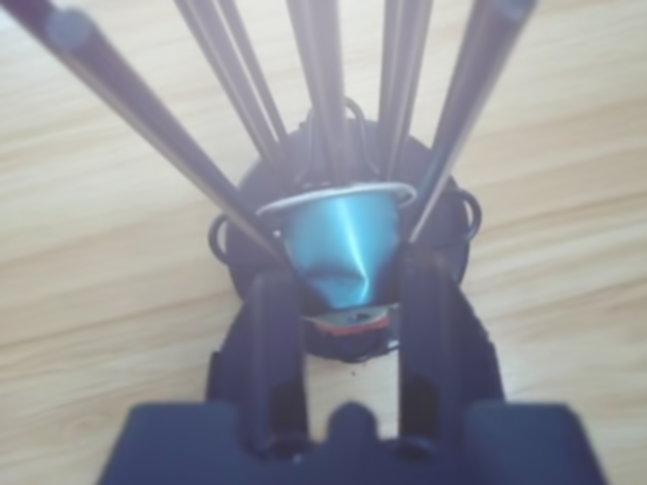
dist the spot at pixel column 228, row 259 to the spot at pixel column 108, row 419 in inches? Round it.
4 inches
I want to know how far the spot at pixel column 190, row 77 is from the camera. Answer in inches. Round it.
10 inches
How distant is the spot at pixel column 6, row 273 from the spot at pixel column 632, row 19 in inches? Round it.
13 inches
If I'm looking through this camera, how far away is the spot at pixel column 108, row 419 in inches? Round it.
9 inches
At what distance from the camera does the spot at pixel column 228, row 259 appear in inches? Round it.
9 inches
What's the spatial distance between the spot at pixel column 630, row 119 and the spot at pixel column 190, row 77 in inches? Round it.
8 inches
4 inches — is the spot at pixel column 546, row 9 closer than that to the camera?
No
